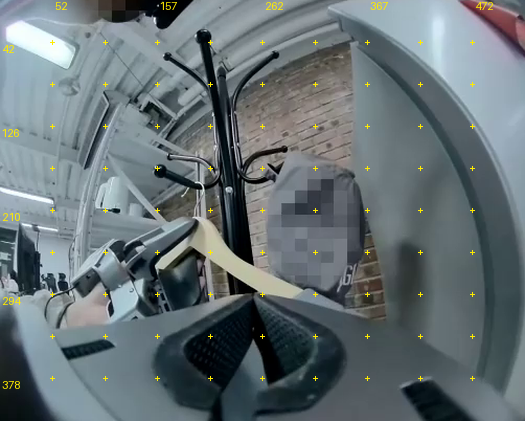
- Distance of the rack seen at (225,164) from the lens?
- 0.291 meters.
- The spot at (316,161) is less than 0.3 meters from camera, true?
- Yep.
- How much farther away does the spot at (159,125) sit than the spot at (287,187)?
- 1.247 meters.
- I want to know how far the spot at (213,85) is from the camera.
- 0.205 meters.
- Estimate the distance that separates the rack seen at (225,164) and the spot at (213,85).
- 0.137 meters.
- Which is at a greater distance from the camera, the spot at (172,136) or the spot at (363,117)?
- The spot at (172,136).
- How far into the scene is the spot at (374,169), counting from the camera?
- 0.337 meters.
